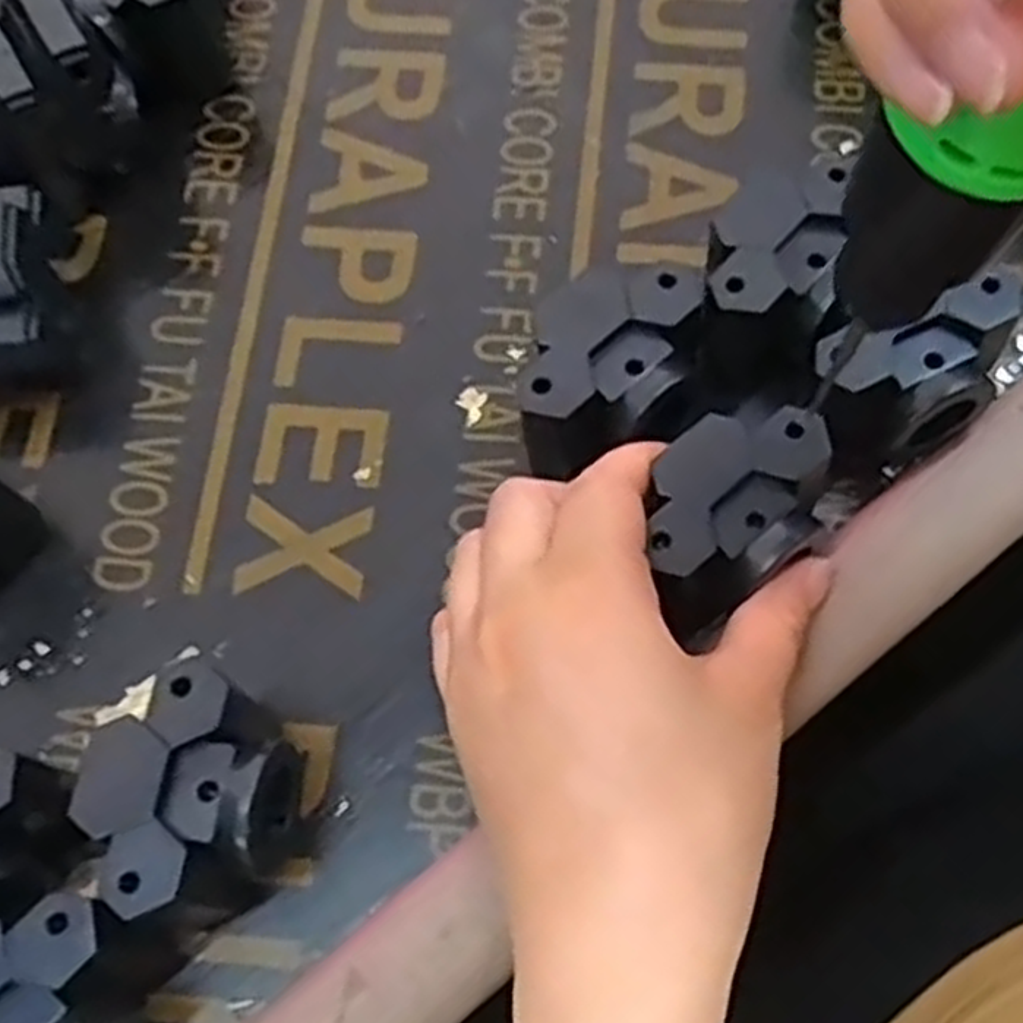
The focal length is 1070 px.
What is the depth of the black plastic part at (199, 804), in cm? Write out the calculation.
Edge pixels: (188, 657), (190, 903)
Physical size ≈ 5.9 cm
Size in the image = √((190 - 188)² + (903 - 657)²) = 246 px
Distance = focal length · physical size / size in the image = 1070 · 5.9 / 246 = 25.7 cm
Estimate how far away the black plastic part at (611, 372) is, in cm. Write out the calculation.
Edge pixels: (583, 274), (582, 469)
Physical size ≈ 5.3 cm
Size in the image = √((583 - 582)² + (469 - 274)²) = 195 px
Distance = focal length · physical size / size in the image = 1070 · 5.3 / 195 = 29.1 cm
